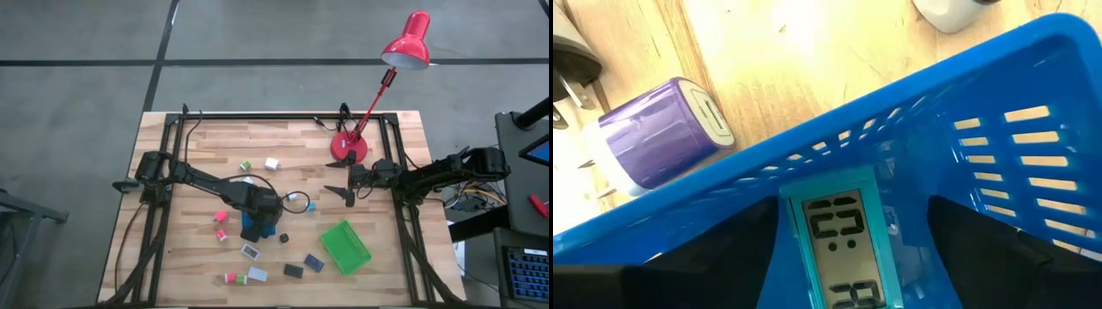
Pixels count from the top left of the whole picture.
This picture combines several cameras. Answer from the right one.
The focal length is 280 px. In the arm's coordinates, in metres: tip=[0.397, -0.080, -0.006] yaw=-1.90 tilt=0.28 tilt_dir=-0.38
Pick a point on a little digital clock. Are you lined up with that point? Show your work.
Little digital clock: at (840, 245)
Going straight down, the gripper lands at: (855, 205)
Gap right in the image ≈ -0.006 m
Gap up in the image ≈ -0.010 m
Image right, in the arm's axes = (cos(yaw), sin(yaw)) = (cos(-1.90), sin(-1.90)) = (-0.323, -0.946)
Image up, in the arm's axes = (-sin(yaw), cos(yaw)) = (0.946, -0.323)
Move = gap right × image right + gap up × image up = -0.006 × (-0.323, -0.946) + (-0.010) × (0.946, -0.323) = (-0.008, 0.009) m
New position = tip + move = (0.397, -0.080) + (-0.008, 0.009) = (0.389, -0.071) m
Distance to move = √((-0.008)² + 0.009²) = 0.012 m
Lined up (within 0.02 m)? 0.012 < 0.02, so yes
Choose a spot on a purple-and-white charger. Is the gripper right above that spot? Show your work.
Purple-and-white charger: at (661, 133)
Going straight down, the gripper lands at: (855, 205)
Gap right in the image ≈ -0.061 m
Gap up in the image ≈ 0.029 m
Image right, in the arm's axes = (cos(yaw), sin(yaw)) = (cos(-1.90), sin(-1.90)) = (-0.323, -0.946)
Image up, in the arm's axes = (-sin(yaw), cos(yaw)) = (0.946, -0.323)
Move = gap right × image right + gap up × image up = -0.061 × (-0.323, -0.946) + 0.029 × (0.946, -0.323) = (0.047, 0.048) m
New position = tip + move = (0.397, -0.080) + (0.047, 0.048) = (0.444, -0.032) m
Distance to move = √(0.047² + 0.048²) = 0.067 m
Lined up (within 0.02 m)? 0.067 ≥ 0.02, so no
